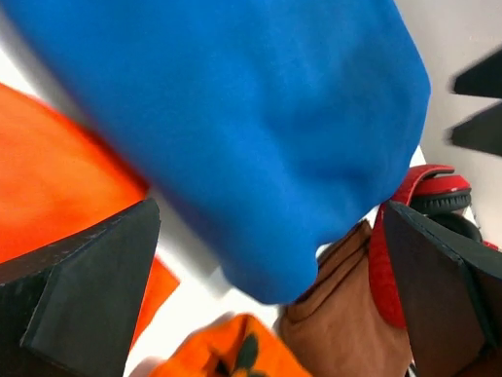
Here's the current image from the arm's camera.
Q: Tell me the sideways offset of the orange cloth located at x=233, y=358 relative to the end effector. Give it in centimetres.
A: Left by 3.0 centimetres.
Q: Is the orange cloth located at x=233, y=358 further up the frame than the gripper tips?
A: No.
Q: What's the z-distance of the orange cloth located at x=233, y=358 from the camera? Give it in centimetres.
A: ~25.4 centimetres.
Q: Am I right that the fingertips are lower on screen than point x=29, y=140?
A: Yes.
